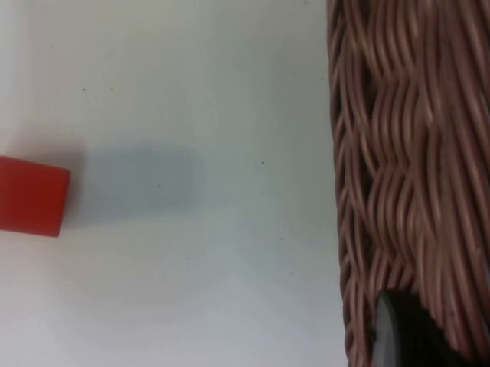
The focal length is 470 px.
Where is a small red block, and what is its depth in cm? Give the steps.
Location: (31, 195)
Edge pixels: (24, 233), (36, 162)
Size in the image = √((36 − 24)² + (233 − 162)²) = 72 px
True size ≈ 3.0 cm
Distance = focal length × true size ÷ size in the image = 470 × 3.0 ÷ 72 = 19.6 cm
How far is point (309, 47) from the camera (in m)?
0.300
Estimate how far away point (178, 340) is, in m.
0.257
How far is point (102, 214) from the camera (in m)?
0.239
